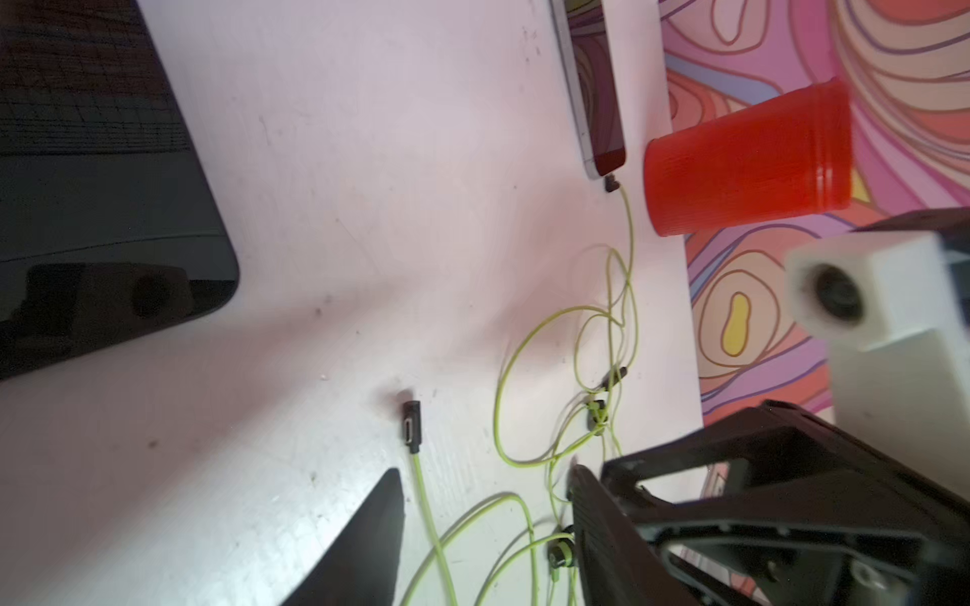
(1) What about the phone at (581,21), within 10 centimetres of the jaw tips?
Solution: Nope
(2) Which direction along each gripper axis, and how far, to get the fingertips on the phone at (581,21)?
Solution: Right: 7.1 centimetres / up: 14.7 centimetres / forward: 25.2 centimetres
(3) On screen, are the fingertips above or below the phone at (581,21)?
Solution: Below
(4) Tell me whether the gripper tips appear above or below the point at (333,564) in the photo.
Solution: Above
